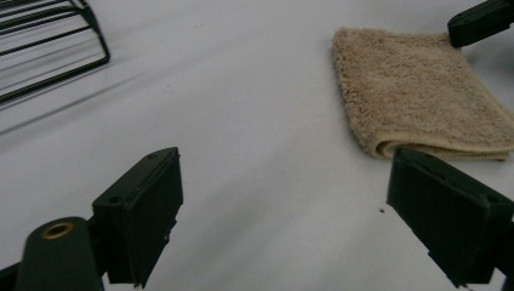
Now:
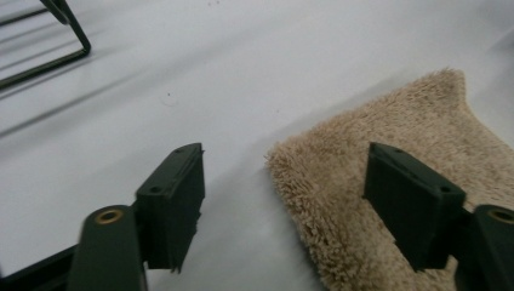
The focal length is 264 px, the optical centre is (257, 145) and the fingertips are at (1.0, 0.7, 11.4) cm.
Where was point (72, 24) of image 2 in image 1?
[99, 39]
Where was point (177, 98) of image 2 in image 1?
[174, 88]
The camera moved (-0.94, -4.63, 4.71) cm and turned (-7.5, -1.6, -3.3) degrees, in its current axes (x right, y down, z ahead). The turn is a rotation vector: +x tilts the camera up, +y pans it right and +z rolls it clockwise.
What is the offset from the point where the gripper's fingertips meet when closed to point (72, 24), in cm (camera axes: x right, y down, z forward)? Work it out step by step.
Same point in image 1: (99, 39)
Lens distortion: small
With the camera's turn undone = (99, 39) rotated by (7.5, 1.6, 3.3) degrees = (106, -11)
Shift in y = -11 - 24 = -35 px
Pixels from centre = -11 - 145 = -156 px
Depth = (focal length * move down - pixels from centre * move ahead) / shift = (264 * (-4.63) - (-156) * 4.71) / (-35) = (-1222.32 - (-734.76)) / (-35) = -487.56 / (-35) = 13.9 cm
Right of the camera ≈ -9.9 cm
Down from the camera ≈ -6.4 cm
From the fingertips = (right, down, depth) - fingertips = (-9.9, -6.4, 13.9) - (1.0, 0.7, 11.4) = (-10.9, -7.1, 2.5) cm
Between the fingers? no
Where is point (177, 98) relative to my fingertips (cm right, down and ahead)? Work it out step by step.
Same point in image 1: (174, 88)
Lens distortion: small
With the camera's turn undone = (174, 88) rotated by (7.5, 1.6, 3.3) degrees = (183, 47)
Shift in y = 47 - 98 = -51 px
Pixels from centre = 47 - 145 = -98 px
Depth = (focal length * move down - pixels from centre * move ahead) / shift = (264 * (-4.63) - (-98) * 4.71) / (-51) = (-1222.32 - (-461.58)) / (-51) = -760.74 / (-51) = 14.9 cm
Right of the camera = (x - centre x) * depth / focal length = (177 - 257) * 14.9 / 264 = -4.5 cm
Down from the camera = (y - centre y) * depth / focal length = (98 - 145) * 14.9 / 264 = -2.7 cm
From the fingertips = (right, down, depth) - fingertips = (-4.5, -2.7, 14.9) - (1.0, 0.7, 11.4) = (-5.5, -3.4, 3.5) cm
Between the fingers? no
